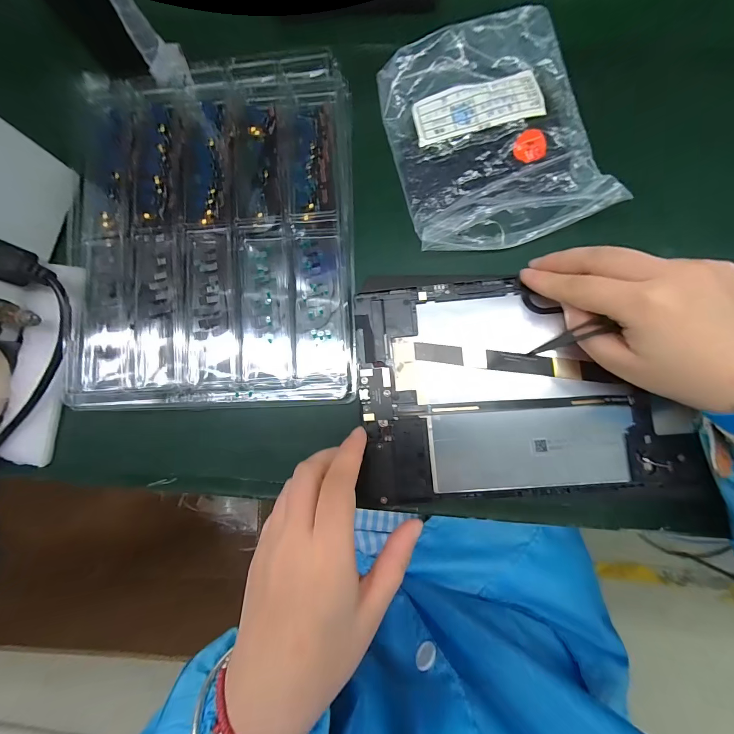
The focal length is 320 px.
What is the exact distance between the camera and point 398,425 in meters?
0.22

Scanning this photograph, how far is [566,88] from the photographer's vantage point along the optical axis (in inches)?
9.85

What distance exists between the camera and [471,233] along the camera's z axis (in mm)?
254

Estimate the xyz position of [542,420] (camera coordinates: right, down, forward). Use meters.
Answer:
(0.118, 0.036, 0.218)

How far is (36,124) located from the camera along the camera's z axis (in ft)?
0.77

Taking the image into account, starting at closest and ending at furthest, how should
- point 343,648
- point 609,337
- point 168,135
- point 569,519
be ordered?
1. point 343,648
2. point 609,337
3. point 569,519
4. point 168,135

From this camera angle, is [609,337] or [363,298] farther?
[363,298]

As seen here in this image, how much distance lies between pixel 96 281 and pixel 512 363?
0.32 meters

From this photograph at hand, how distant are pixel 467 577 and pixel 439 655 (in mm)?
128

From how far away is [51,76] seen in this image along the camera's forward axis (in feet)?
0.79

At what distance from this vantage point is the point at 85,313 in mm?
251

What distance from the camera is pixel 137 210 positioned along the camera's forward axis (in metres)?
0.25

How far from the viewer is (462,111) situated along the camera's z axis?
248mm

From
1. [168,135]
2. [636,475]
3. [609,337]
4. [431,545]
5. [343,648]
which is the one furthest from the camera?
[431,545]

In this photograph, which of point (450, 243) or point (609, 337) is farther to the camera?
point (450, 243)

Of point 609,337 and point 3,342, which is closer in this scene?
point 609,337

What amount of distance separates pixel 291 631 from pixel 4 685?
983 millimetres

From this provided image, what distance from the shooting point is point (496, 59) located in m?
0.25

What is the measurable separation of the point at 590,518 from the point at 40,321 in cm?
42.8

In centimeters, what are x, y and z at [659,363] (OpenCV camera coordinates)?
(15.4, -0.2, 17.0)

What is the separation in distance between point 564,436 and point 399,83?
29.1 cm

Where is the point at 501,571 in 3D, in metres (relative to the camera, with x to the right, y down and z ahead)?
(0.149, 0.227, 0.360)

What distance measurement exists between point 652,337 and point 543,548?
300 mm
